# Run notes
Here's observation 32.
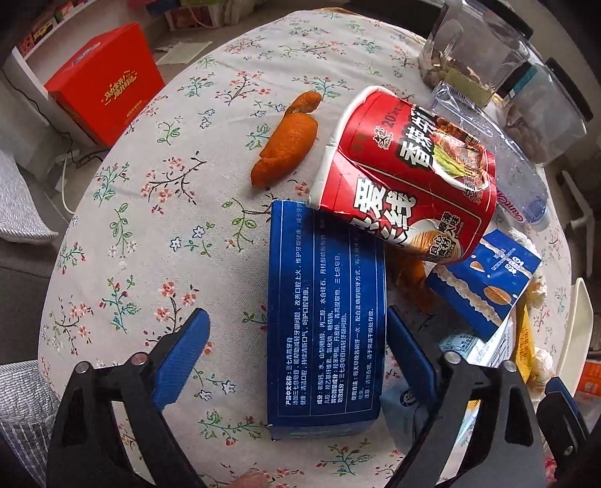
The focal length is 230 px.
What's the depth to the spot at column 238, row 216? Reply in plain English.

That's 0.146 m.

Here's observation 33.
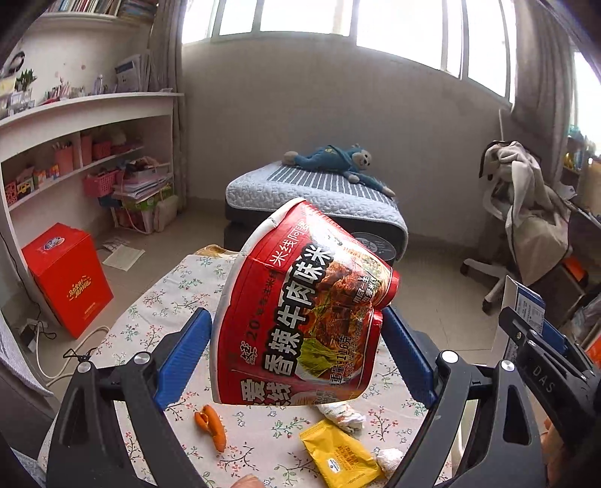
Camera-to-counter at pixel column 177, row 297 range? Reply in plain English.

Roughly 0.423 m.

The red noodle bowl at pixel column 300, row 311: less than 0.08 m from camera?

No

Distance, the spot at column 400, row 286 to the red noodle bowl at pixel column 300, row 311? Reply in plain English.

It comes to 0.979 m.

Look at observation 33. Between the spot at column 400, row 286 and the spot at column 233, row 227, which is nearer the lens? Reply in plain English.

Should be the spot at column 233, row 227.

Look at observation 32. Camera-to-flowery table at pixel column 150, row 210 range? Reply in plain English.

Close to 0.145 m.

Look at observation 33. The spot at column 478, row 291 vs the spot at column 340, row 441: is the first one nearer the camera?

No

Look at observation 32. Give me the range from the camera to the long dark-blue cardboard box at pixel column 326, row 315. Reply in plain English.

About 0.096 m from the camera.

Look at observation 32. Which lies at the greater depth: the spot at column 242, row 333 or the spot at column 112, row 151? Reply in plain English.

The spot at column 112, row 151 lies farther out.

